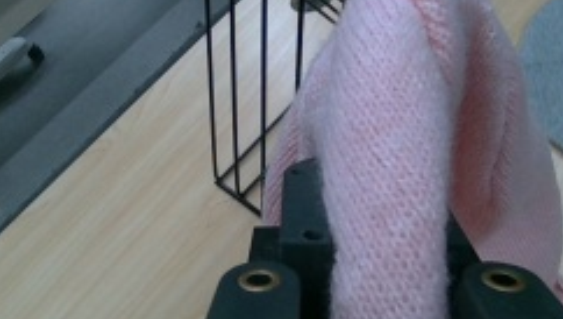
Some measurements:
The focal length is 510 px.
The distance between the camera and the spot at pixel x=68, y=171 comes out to 50.7 centimetres.
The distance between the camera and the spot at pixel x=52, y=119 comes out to 158.8 centimetres.
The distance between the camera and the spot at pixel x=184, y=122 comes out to 49.3 centimetres.
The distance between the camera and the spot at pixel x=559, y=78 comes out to 37.7 centimetres.
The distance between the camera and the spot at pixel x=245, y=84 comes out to 49.7 centimetres.
